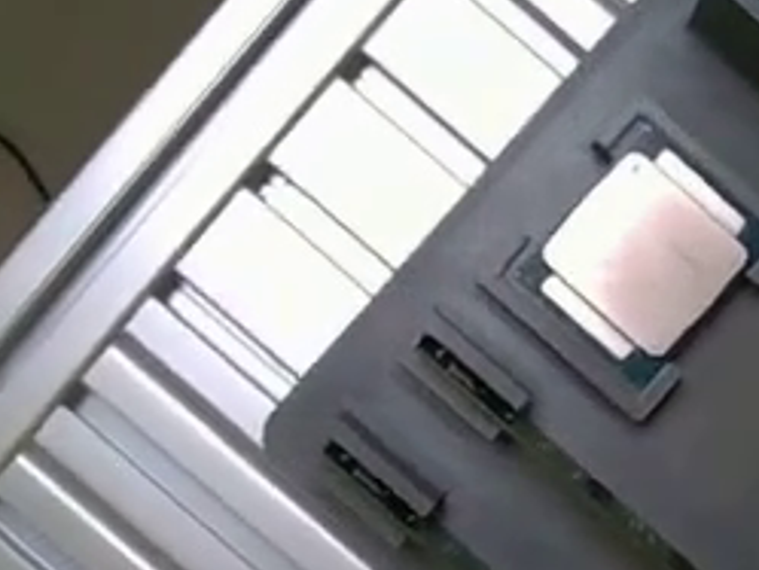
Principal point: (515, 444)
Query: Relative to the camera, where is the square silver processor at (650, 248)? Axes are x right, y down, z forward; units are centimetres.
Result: (3.5, -5.0, 30.8)
